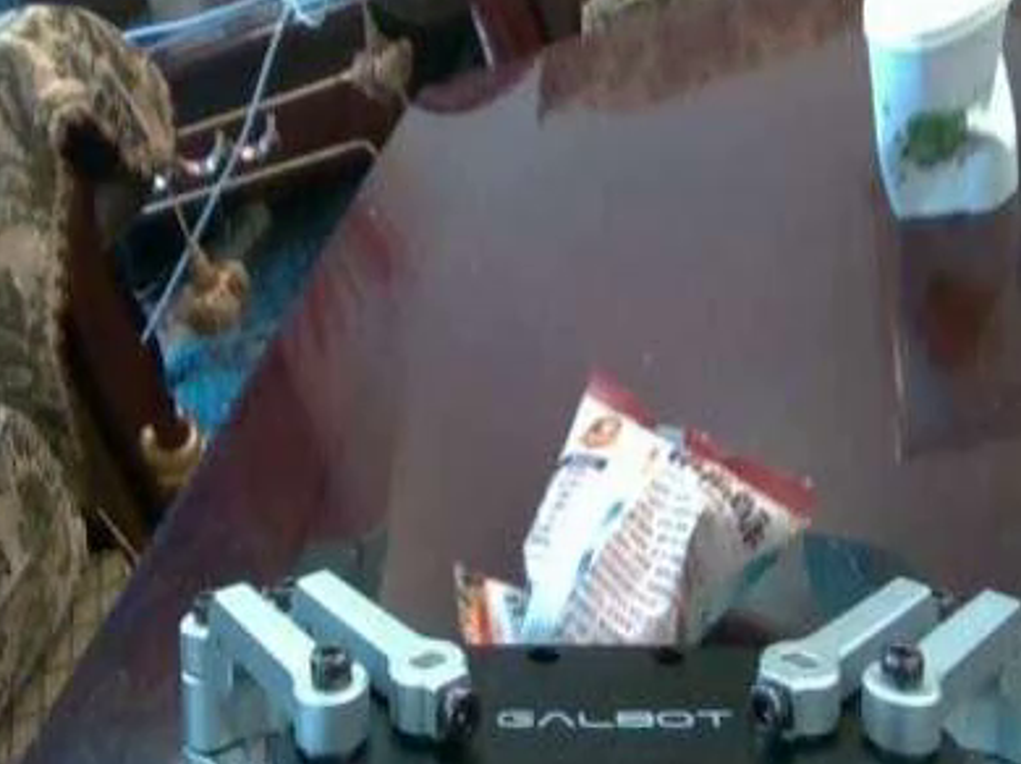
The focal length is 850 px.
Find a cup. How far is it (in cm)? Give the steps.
Position in the image: (938, 6)
Edges: (870, 66), (1003, 66)
Size in the image = 1003 − 870 = 133 px
Actual size ≈ 5.2 cm
Distance from the camera = focal length × actual size ÷ size in the image = 850 × 5.2 ÷ 133 = 33.2 cm
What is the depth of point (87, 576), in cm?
81.8
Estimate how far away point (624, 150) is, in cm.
56.2
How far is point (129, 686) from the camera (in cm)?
33.4
